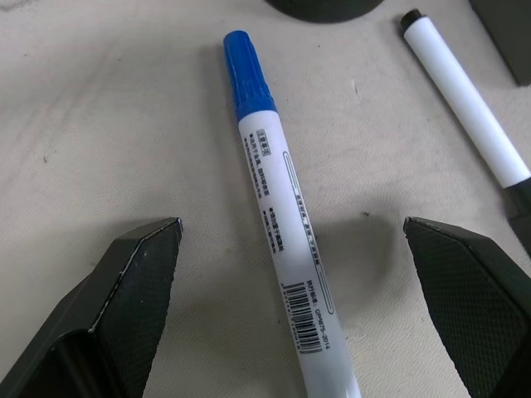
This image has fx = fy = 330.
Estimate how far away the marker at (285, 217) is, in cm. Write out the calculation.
Actual span ≈ 1.3 cm
Opposite edges: (263, 224), (306, 212)
Span in pixels = √((306 − 263)² + (224 − 212)²) = 45 px
Depth = focal length × actual span / span in pixels = 330 × 1.3 / 45 = 9.5 cm
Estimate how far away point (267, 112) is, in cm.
9.9
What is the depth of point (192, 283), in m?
0.100
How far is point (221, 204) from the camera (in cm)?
10.7
